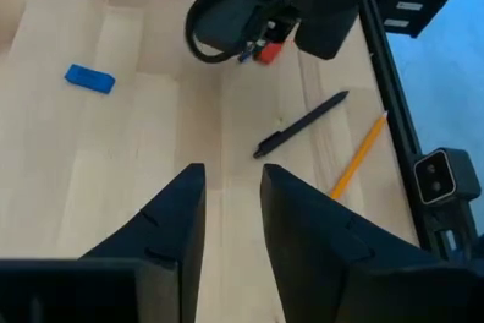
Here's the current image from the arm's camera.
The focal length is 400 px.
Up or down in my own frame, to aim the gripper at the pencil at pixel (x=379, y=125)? down
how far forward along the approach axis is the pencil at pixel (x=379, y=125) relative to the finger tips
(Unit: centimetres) 30.9
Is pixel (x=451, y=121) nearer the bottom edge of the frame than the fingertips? no
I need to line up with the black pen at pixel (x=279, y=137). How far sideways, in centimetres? 7.4 to the right
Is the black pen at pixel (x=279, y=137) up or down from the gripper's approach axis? down
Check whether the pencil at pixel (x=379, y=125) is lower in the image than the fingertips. no
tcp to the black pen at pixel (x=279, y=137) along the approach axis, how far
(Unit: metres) 0.279
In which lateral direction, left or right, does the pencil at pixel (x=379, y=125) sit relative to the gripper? right
